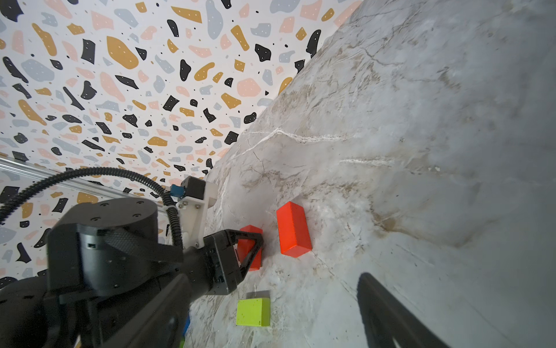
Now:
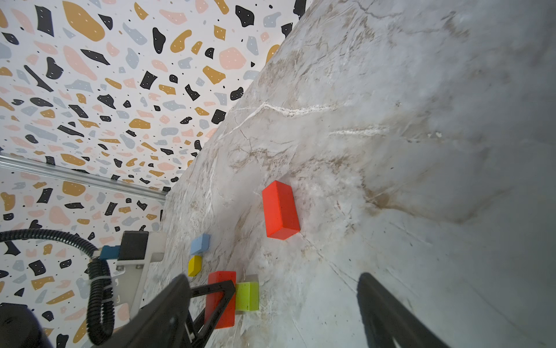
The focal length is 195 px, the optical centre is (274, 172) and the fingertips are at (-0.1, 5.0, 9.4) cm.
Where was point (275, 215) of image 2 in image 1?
[289, 233]
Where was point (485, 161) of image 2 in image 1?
[477, 194]
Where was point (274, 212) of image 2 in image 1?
[288, 230]
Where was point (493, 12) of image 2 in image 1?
[480, 71]
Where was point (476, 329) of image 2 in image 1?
[475, 342]
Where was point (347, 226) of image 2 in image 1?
[356, 246]
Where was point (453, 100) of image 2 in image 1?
[448, 140]
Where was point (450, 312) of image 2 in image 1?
[452, 327]
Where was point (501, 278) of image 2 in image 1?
[494, 297]
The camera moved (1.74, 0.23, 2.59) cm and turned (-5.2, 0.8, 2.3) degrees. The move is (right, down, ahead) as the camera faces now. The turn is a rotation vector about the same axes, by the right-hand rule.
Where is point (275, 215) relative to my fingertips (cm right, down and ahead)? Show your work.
Same point in image 1: (289, 233)
Lens distortion: small
Corrected for the turn = (289, 233) rotated by (5.2, -0.8, -2.3) degrees = (288, 213)
Shift in x = 288 - 275 = 13 px
Pixels from centre = 288 - 274 = 14 px
Depth = (focal length * move right - pixels from centre * move ahead) / shift = (195 * 1.74 - 14 * 2.59) / 13 = (339.3 - 36.26) / 13 = 303.04 / 13 = 23.3 cm
Right of the camera: about 0.1 cm
Down from the camera: about 4.8 cm
From the fingertips = (right, down, depth) - fingertips = (0.1, 4.8, 23.3) - (-0.1, 5.0, 9.4) = (0.2, -0.2, 13.9) cm
Is that point where the fingertips would close? no
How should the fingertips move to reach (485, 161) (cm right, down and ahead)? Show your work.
Same point in image 1: (477, 194)
Lens distortion: small
Corrected for the turn = (477, 194) rotated by (5.2, -0.8, -2.3) degrees = (471, 168)
Shift in x = 471 - 485 = -14 px
Pixels from centre = 471 - 274 = 197 px
Depth = (focal length * move right - pixels from centre * move ahead) / shift = (195 * 1.74 - 197 * 2.59) / (-14) = (339.3 - 510.23) / (-14) = -170.93 / (-14) = 12.2 cm
Right of the camera = (x - centre x) * depth / focal length = (485 - 274) * 12.2 / 195 = 13.2 cm
Down from the camera = (y - centre y) * depth / focal length = (161 - 172) * 12.2 / 195 = -0.7 cm
From the fingertips = (right, down, depth) - fingertips = (13.2, -0.7, 12.2) - (-0.1, 5.0, 9.4) = (13.3, -5.7, 2.8) cm
Is that point where the fingertips would close? no
